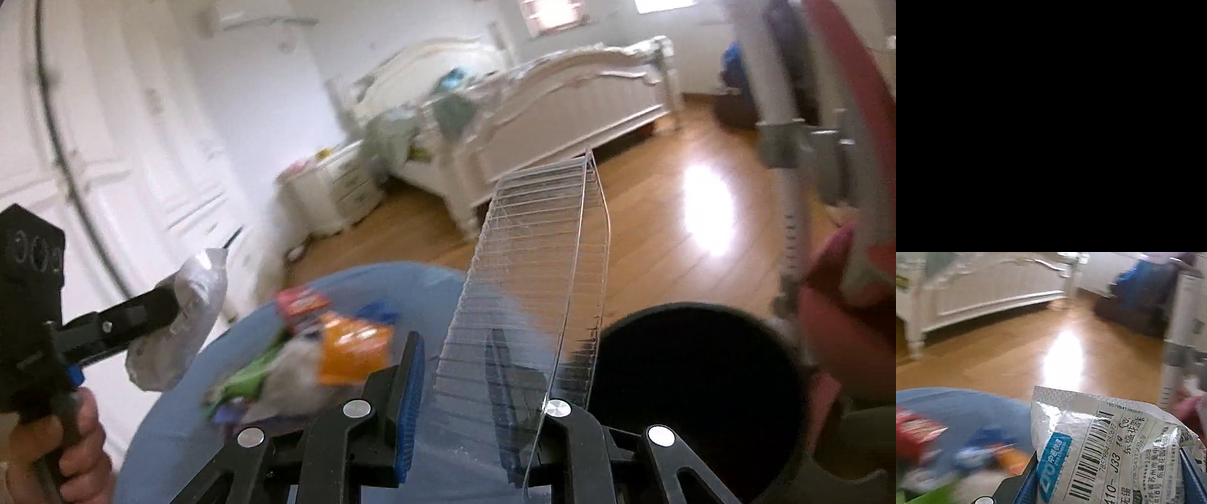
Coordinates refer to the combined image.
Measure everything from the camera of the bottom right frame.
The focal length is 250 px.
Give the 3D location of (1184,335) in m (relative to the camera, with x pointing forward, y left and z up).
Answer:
(0.708, -0.419, 0.145)

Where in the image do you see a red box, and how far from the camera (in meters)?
(903,433), 0.232 meters

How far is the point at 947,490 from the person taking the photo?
0.20 metres

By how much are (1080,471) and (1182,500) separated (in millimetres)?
45

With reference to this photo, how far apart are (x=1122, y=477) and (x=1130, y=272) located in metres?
2.83

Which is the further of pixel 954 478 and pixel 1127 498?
pixel 954 478

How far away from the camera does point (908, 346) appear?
5.045ft

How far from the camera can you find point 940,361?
1465mm

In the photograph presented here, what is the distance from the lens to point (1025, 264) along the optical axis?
1.92 m

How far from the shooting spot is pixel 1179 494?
84mm

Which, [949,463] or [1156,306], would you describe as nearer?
[949,463]

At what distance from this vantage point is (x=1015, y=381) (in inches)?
56.16

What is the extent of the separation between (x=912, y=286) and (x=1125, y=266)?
2853 mm

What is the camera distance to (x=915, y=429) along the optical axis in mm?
244

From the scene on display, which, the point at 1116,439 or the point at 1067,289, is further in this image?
the point at 1067,289

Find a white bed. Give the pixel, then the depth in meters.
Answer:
[964,284], 1.511 meters

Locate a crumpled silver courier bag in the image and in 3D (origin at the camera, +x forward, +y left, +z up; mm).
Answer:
[1117,469], at (95, -26, -38)

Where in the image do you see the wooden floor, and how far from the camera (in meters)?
(1036, 348), 1.837 meters

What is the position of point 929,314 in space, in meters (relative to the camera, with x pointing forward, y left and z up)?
(1.378, 0.782, 0.393)

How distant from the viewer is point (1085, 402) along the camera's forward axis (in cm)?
11.8

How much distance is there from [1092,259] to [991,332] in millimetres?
2291
